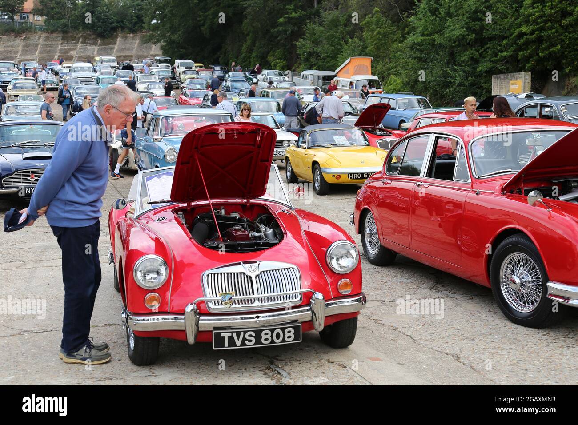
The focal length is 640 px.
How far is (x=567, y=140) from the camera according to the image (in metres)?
5.68

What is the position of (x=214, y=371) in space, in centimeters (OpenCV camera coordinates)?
(-55, 117, 475)

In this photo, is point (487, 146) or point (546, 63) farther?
point (546, 63)

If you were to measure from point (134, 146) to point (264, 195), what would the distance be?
375 inches

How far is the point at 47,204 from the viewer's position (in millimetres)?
4633

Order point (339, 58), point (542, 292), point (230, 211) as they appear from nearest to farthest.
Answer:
point (542, 292), point (230, 211), point (339, 58)

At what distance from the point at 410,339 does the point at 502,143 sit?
7.69ft

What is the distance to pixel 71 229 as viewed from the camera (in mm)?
4703

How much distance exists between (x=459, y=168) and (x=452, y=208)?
468mm

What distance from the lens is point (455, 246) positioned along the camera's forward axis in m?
6.31

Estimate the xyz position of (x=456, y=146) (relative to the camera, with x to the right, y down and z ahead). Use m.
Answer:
(1.75, -0.69, 6.73)

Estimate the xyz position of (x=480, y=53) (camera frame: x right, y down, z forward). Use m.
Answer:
(8.33, -6.92, 27.92)

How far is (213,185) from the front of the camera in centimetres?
605

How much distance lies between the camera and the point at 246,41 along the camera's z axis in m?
67.3

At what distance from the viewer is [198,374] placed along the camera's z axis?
184 inches

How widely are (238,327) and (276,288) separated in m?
0.41

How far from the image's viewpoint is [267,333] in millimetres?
4605

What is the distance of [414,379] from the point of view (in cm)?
454

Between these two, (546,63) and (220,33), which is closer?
(546,63)

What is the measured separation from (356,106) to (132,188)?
22.1m

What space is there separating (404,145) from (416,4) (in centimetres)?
3157
